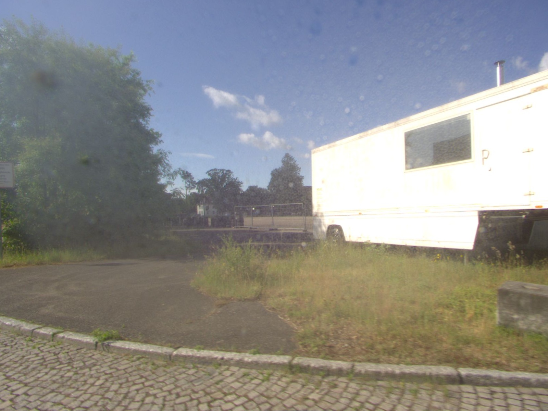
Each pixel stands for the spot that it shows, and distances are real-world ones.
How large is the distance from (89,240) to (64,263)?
238 centimetres

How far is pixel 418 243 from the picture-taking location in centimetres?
840

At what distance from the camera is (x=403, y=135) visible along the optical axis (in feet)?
29.0

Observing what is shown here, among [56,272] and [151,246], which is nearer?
[56,272]

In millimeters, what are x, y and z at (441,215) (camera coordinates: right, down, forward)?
(4010, 225, 7797)

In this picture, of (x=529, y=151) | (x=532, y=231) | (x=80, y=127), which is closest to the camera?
(x=529, y=151)

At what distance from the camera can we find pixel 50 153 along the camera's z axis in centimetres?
1193

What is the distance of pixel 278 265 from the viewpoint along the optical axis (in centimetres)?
794

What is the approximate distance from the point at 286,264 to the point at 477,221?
14.3ft

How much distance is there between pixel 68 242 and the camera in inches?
467

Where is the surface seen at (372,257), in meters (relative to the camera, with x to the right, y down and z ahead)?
(2.60, 1.32, 8.70)

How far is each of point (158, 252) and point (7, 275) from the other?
4515 millimetres

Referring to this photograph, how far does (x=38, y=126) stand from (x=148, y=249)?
19.4 feet

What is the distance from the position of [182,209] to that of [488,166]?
11.4 metres

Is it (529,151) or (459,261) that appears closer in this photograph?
(529,151)

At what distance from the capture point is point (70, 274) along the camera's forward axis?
8145 mm

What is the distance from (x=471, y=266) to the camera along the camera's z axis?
650cm

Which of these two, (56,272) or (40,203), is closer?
(56,272)

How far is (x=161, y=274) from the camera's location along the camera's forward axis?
7.93 metres

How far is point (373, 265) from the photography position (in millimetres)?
7756

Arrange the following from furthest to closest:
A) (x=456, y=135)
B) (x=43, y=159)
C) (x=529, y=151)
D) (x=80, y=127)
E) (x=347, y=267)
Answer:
(x=80, y=127) → (x=43, y=159) → (x=456, y=135) → (x=347, y=267) → (x=529, y=151)

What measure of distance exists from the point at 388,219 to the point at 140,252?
826 cm

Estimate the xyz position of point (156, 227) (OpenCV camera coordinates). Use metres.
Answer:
(-4.69, 0.85, 13.82)
